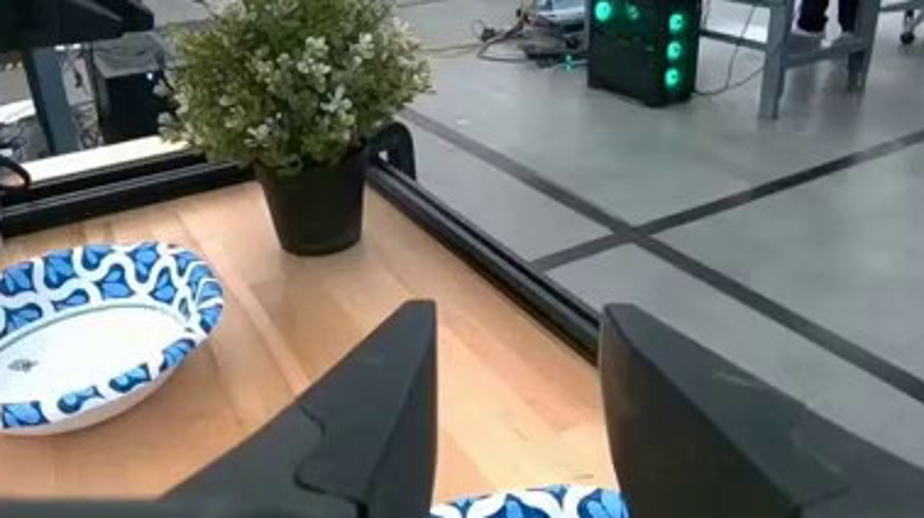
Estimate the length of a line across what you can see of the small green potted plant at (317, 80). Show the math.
Physical span ≈ 15.9 cm
Edges: (240, 161), (392, 2)
Span in pixels = √((392 − 240)² + (161 − 2)²) = 220 px
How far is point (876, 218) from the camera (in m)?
2.572
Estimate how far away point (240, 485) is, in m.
0.061
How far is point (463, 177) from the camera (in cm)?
307.2
